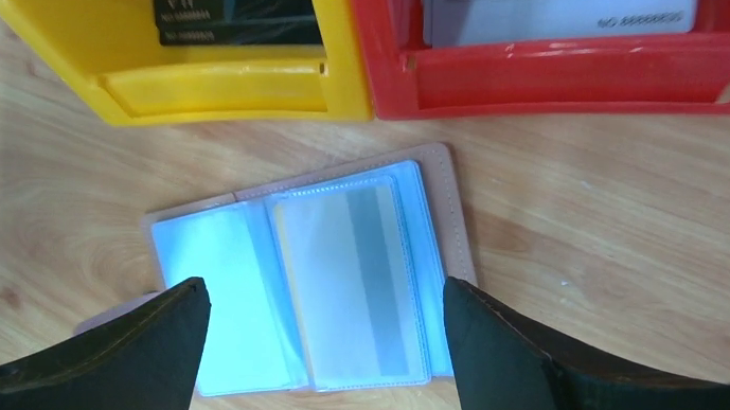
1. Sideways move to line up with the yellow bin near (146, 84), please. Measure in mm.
It comes to 64 millimeters left.
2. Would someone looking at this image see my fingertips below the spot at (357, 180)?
Yes.
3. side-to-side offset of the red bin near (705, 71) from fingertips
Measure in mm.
About 112 millimeters right.
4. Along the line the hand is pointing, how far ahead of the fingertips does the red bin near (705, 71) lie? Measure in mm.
35 millimeters ahead.
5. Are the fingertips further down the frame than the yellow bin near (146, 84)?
Yes.
